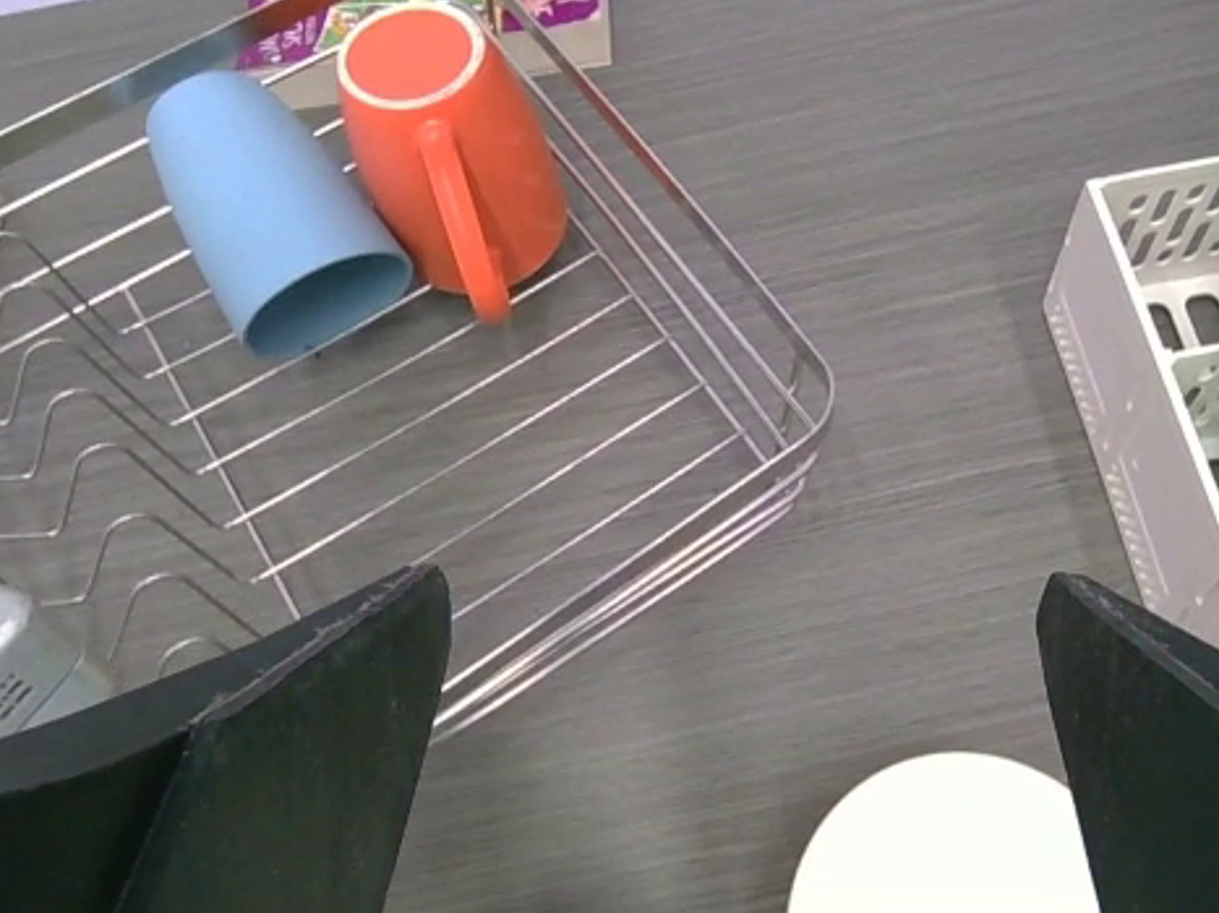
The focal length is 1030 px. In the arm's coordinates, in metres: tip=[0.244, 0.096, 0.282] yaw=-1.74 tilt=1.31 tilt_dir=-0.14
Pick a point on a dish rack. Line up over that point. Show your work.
Dish rack: pixel (184, 491)
Going straight down, the gripper lands at: (829, 816)
Error right in the picture: about -0.294 m
Error up in the picture: about 0.145 m
Picture right, in the arm's axes = (cos(yaw), sin(yaw)) = (cos(-1.74), sin(-1.74)) = (-0.168, -0.986)
Picture up, in the arm's axes = (-sin(yaw), cos(yaw)) = (0.986, -0.168)
Move = error right * picture right + error up * picture up = -0.294 * (-0.168, -0.986) + 0.145 * (0.986, -0.168) = (0.192, 0.266) m
Goal = tip + move = (0.244, 0.096) + (0.192, 0.266) = (0.436, 0.362) m
Length of the move = sqrt(0.192^2 + 0.266^2) = 0.328 m
Lined up already (within 0.02 m)? 0.328 >= 0.02, so no
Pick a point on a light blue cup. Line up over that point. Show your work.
Light blue cup: pixel (298, 259)
Going straight down, the gripper lands at: (829, 816)
Error right in the picture: about -0.196 m
Error up in the picture: about 0.198 m
Picture right, in the arm's axes = (cos(yaw), sin(yaw)) = (cos(-1.74), sin(-1.74)) = (-0.168, -0.986)
Picture up, in the arm's axes = (-sin(yaw), cos(yaw)) = (0.986, -0.168)
Move = error right * picture right + error up * picture up = -0.196 * (-0.168, -0.986) + 0.198 * (0.986, -0.168) = (0.228, 0.160) m
Goal = tip + move = (0.244, 0.096) + (0.228, 0.160) = (0.472, 0.256) m
Length of the move = sqrt(0.228^2 + 0.160^2) = 0.279 m
Lined up already (within 0.02 m)? 0.279 >= 0.02, so no
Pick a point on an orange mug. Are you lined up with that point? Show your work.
Orange mug: pixel (455, 165)
Going straight down, the gripper lands at: (829, 816)
Error right in the picture: about -0.131 m
Error up in the picture: about 0.226 m
Picture right, in the arm's axes = (cos(yaw), sin(yaw)) = (cos(-1.74), sin(-1.74)) = (-0.168, -0.986)
Picture up, in the arm's axes = (-sin(yaw), cos(yaw)) = (0.986, -0.168)
Move = error right * picture right + error up * picture up = -0.131 * (-0.168, -0.986) + 0.226 * (0.986, -0.168) = (0.245, 0.091) m
Goal = tip + move = (0.244, 0.096) + (0.245, 0.091) = (0.489, 0.187) m
Length of the move = sqrt(0.245^2 + 0.091^2) = 0.261 m
Lined up (within 0.02 m)? 0.261 >= 0.02, so no
